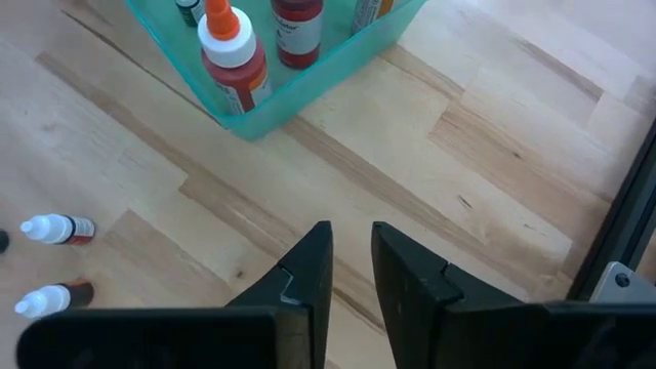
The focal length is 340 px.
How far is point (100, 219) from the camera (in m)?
0.236
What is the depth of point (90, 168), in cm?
24.2
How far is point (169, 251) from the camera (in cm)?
23.4
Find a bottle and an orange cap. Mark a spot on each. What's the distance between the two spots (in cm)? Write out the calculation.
Bottle: pixel (233, 56), depth ≈ 16.7 cm
Orange cap: pixel (221, 18), depth ≈ 15.3 cm
Gap across the image ≈ 1.2 cm
Depth gap = 16.7 - 15.3 = 1.4 cm
Distance = √(gap across the image² + depth gap²) = √(1.2² + 1.4²) = 1.8 cm
